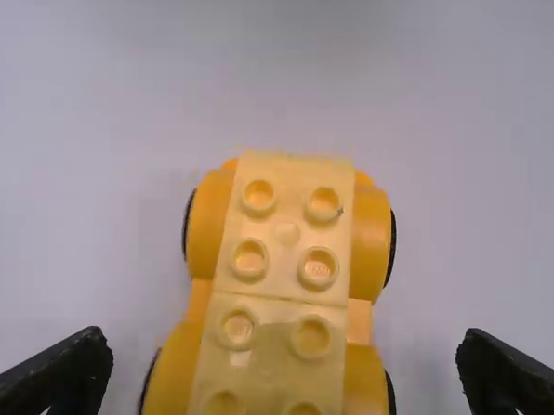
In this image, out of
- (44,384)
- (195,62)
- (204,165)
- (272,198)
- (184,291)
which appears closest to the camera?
(44,384)

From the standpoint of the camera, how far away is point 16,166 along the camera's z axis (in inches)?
5.64

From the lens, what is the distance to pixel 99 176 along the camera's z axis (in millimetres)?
141

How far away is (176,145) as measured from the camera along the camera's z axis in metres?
0.147

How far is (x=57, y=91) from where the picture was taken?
0.159 meters

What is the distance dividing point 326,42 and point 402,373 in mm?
143

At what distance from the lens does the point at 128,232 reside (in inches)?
5.19

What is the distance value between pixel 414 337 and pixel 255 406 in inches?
2.58

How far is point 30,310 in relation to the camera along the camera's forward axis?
0.121m

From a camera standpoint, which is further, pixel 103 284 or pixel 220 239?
pixel 103 284

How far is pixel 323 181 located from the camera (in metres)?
0.096

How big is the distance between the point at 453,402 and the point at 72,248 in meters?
0.137

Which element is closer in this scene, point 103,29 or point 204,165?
point 204,165

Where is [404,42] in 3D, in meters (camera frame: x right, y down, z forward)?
(0.060, -0.078, 0.171)

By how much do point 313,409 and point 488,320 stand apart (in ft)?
0.256

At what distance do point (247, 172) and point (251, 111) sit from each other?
0.212 feet

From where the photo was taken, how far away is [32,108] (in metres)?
0.155

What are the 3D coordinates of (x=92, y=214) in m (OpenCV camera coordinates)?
(-0.069, 0.003, 0.135)

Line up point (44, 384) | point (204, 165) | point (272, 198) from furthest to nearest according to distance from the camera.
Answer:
point (204, 165), point (272, 198), point (44, 384)

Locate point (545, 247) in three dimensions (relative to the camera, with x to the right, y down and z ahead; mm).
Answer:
(98, 15, 130)

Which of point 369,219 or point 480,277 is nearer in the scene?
point 369,219

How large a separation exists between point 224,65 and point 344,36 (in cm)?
5.8

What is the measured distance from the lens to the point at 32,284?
12.4 centimetres
